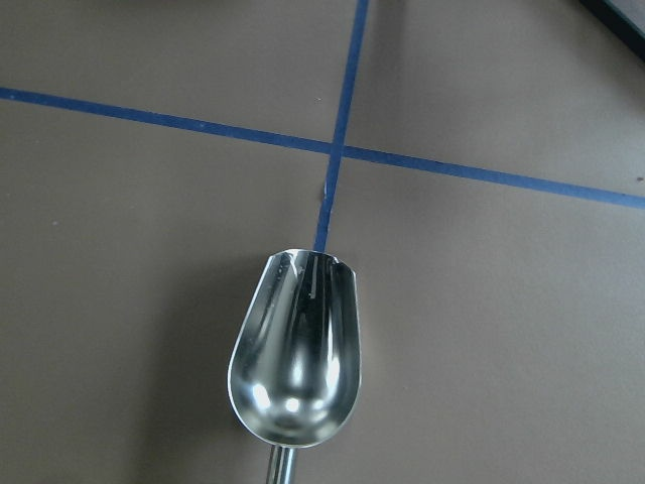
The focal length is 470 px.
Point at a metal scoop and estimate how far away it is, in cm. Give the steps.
Location: (294, 368)
Edge pixels: (294, 250), (294, 457)
Size in the image = 457 - 250 = 207 px
Real size: about 15.8 cm
Depth = focal length * real size / size in the image = 470 * 15.8 / 207 = 35.9 cm
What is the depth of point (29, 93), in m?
0.410
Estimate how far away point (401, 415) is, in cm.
38.5
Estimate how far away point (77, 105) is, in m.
0.409
